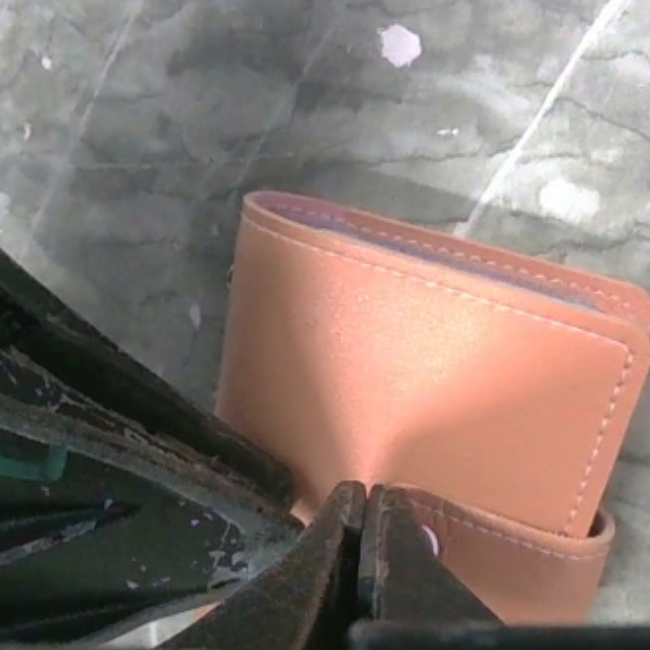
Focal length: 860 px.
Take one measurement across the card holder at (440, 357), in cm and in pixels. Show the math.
Physical size: about 7.6 cm
Opposite edges: (222, 359), (612, 463)
Apparent size = sqrt((612 - 222)^2 + (463 - 359)^2) = 404 px
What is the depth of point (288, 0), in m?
0.152
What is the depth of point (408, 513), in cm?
12.8
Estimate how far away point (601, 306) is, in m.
0.140
